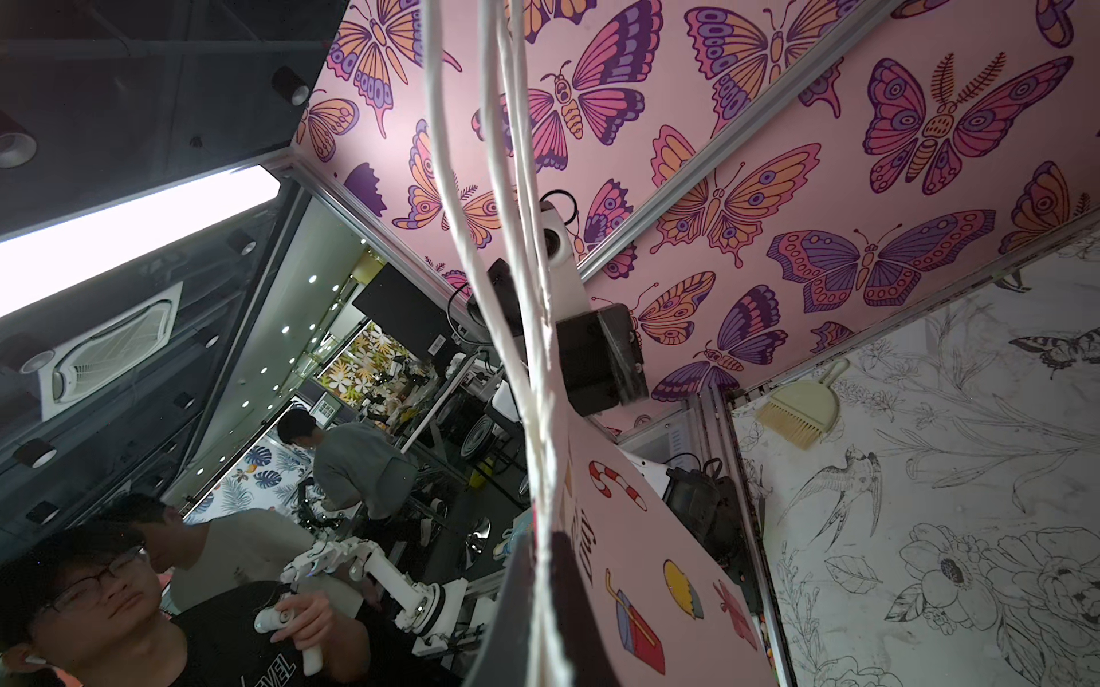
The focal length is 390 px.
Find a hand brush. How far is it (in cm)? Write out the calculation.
Position in the image: (800, 411)
Edge pixels: (796, 381), (832, 426)
Size in pixels = sqrt((832 - 796)^2 + (426 - 381)^2) = 58 px
Real size: about 9.5 cm
Depth = focal length * real size / size in pixels = 390 * 9.5 / 58 = 63.9 cm
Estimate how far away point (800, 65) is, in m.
0.51
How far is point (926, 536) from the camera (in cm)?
43.7
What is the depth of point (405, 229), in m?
0.78
